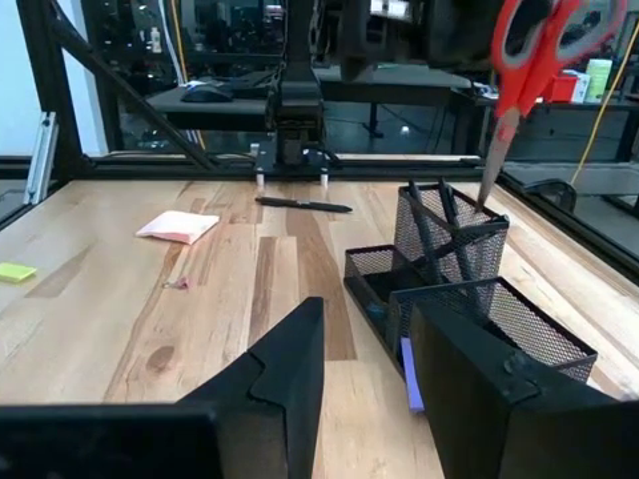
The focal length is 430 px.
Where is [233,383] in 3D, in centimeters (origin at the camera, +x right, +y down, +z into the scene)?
(-1.2, 2.1, 6.3)

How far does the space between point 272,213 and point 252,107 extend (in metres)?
0.51

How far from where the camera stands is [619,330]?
15.13 inches

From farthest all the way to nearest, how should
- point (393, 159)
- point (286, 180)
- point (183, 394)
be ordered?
1. point (393, 159)
2. point (286, 180)
3. point (183, 394)

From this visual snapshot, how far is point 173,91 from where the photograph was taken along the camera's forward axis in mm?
1115

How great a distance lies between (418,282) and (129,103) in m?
0.54

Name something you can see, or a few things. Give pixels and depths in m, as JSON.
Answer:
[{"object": "tall cup", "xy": [450, 233], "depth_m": 0.352}]

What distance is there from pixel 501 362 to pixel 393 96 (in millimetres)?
1024

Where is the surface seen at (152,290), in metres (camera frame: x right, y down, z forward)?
(-0.162, 0.050, 0.424)

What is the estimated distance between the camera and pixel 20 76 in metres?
2.83

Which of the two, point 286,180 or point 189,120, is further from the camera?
point 189,120

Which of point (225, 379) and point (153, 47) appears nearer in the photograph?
point (225, 379)

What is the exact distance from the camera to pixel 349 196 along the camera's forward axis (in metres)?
0.69

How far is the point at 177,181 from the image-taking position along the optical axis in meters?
0.72

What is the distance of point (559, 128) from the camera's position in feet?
11.85

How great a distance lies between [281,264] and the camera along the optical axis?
0.48m

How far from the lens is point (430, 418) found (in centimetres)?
8.9

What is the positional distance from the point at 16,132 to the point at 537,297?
3.42m
